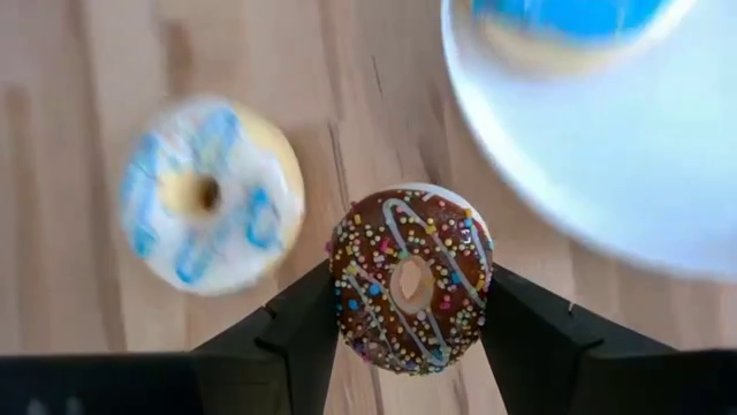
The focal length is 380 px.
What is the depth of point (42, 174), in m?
0.208
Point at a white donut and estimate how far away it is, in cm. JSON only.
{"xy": [213, 186], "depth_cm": 16.0}
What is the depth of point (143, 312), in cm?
19.7
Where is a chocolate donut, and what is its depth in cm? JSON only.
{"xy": [410, 246], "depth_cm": 8.8}
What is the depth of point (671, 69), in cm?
14.6
